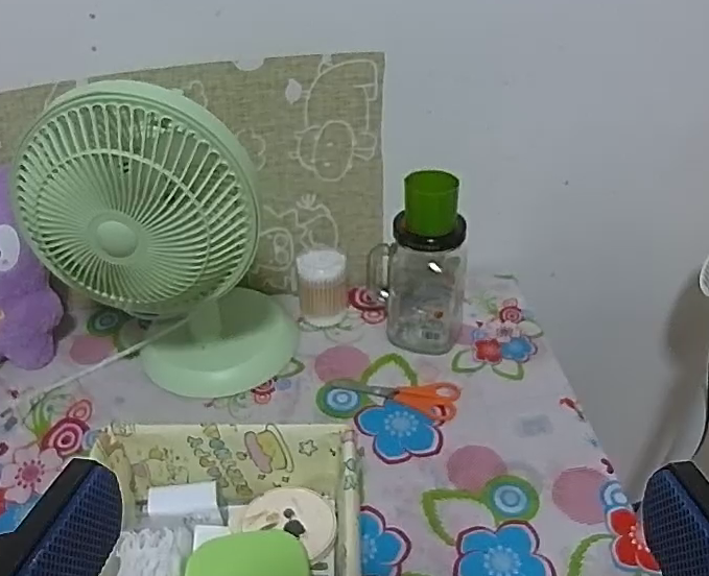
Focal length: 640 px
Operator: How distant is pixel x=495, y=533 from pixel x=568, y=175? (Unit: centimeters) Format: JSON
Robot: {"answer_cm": 45.1}
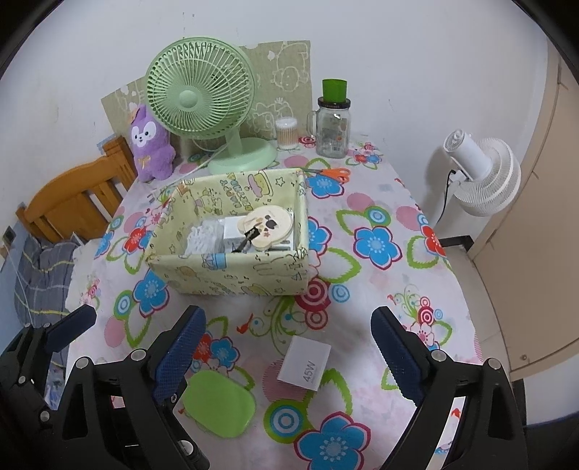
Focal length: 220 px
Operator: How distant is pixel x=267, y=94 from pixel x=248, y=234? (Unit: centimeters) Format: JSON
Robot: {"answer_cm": 41.5}
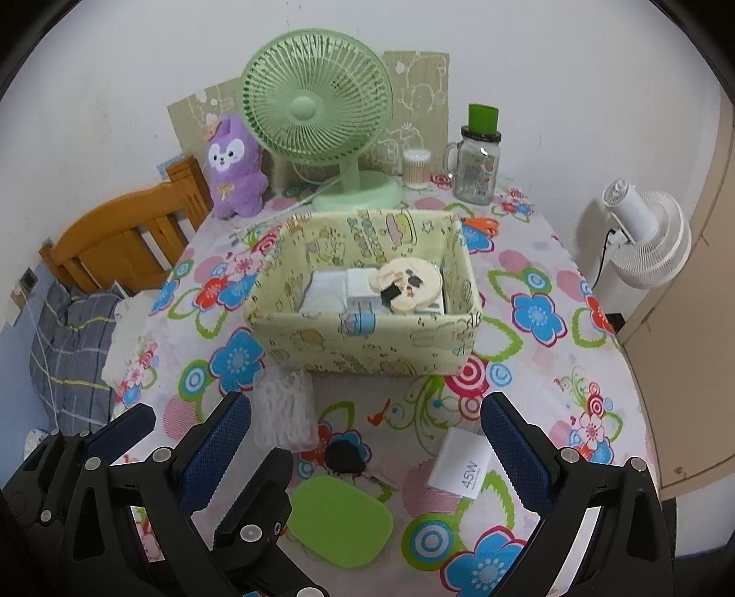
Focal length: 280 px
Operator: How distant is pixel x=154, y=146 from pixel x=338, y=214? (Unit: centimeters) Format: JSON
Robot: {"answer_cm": 57.5}
